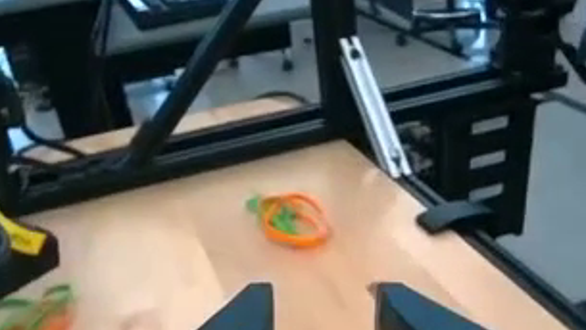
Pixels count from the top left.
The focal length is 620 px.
range the surface at (204, 196) to the surface at (135, 77) = 40.1 cm.
farther of the surface at (358, 210) and the surface at (444, 323) = The surface at (358, 210).
the surface at (341, 116) z-depth = 65.8 cm.
the surface at (204, 313) distance from the surface at (341, 116) = 30.1 cm.
sensor-to-surface at (135, 77) distance = 92.4 cm.
closer to camera (the surface at (179, 173) vs the surface at (204, 313)) = The surface at (204, 313).
